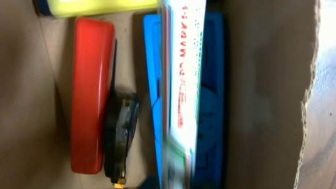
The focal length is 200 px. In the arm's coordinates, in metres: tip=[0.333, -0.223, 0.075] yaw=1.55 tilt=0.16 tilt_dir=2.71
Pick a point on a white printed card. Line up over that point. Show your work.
White printed card: pixel (185, 69)
Going straight down, the gripper lands at: (175, 185)
Gap right in the picture ≈ 0.002 m
Gap up in the picture ≈ 0.055 m
Picture right, in the arm's axes = (cos(yaw), sin(yaw)) = (cos(1.55), sin(1.55)) = (0.021, 1.000)
Picture up, in the arm's axes = (-sin(yaw), cos(yaw)) = (-1.000, 0.021)
Move = gap right · picture right + gap up · picture up = 0.002 · (0.021, 1.000) + 0.055 · (-1.000, 0.021) = (-0.055, 0.003) m
Goal = tip + move = (0.333, -0.223) + (-0.055, 0.003) = (0.278, -0.220) m
Distance to move = √((-0.055)² + 0.003²) = 0.055 m
Lined up already (within 0.02 m)? 0.055 ≥ 0.02, so no
